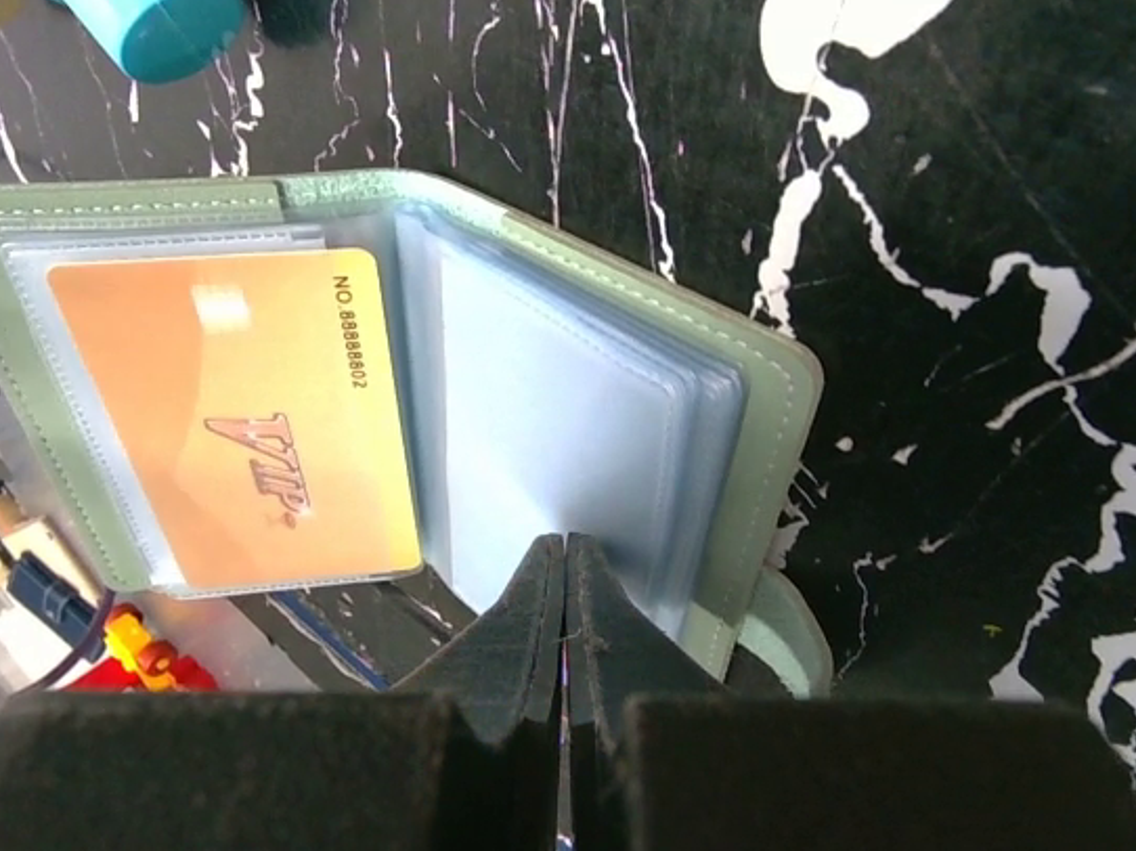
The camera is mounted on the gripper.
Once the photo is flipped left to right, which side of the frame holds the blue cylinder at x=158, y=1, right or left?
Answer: Right.
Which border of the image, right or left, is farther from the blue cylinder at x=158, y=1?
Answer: Right.
